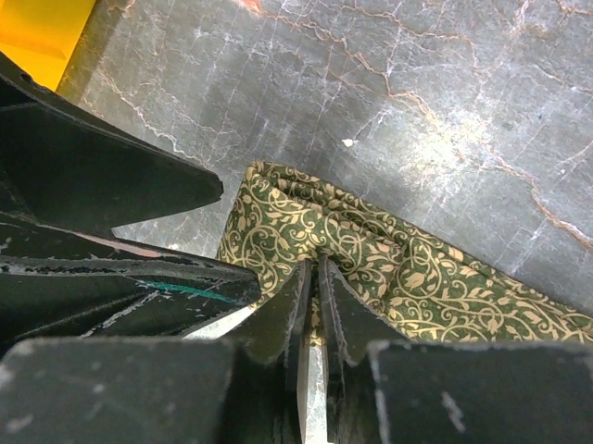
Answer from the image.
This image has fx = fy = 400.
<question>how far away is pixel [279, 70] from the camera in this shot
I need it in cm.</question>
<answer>The depth is 19cm.</answer>
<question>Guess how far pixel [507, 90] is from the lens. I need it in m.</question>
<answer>I'd say 0.14m.</answer>
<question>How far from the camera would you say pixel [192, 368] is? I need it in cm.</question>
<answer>About 3cm from the camera.</answer>
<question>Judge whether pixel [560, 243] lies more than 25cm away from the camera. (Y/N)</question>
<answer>N.</answer>
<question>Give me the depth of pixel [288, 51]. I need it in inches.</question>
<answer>Depth: 7in.</answer>
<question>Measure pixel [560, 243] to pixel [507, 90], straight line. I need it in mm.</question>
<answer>roughly 56mm</answer>
